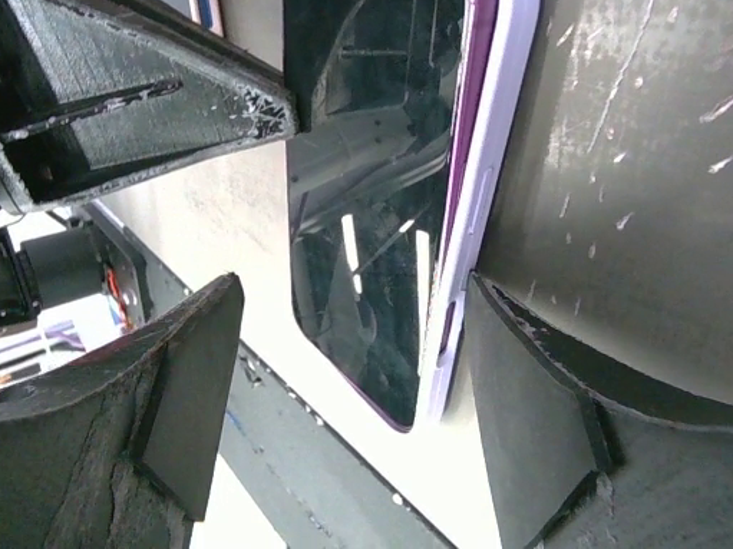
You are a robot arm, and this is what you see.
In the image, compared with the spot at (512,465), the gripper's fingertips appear higher.
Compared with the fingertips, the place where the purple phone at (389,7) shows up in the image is higher.
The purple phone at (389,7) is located 3 inches from the end effector's fingertips.
